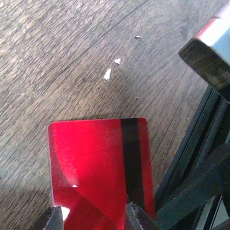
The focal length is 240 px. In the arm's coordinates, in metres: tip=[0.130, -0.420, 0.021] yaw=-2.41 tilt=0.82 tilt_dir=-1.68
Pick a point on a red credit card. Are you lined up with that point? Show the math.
Red credit card: pixel (93, 168)
Where the gripper would land, going straight down: (79, 215)
Offset right in the image: about 0.007 m
Offset up in the image: about 0.020 m
Image right, in the arm's axes = (cos(yaw), sin(yaw)) = (cos(-2.41), sin(-2.41)) = (-0.744, -0.668)
Image up, in the arm's axes = (-sin(yaw), cos(yaw)) = (0.668, -0.744)
Move = offset right * image right + offset up * image up = 0.007 * (-0.744, -0.668) + 0.020 * (0.668, -0.744) = (0.008, -0.020) m
Goal = tip + move = (0.130, -0.420) + (0.008, -0.020) = (0.138, -0.440) m
Length of the move = sqrt(0.008^2 + (-0.020)^2) = 0.022 m
Lined up (within 0.02 m)? 0.022 >= 0.02, so no
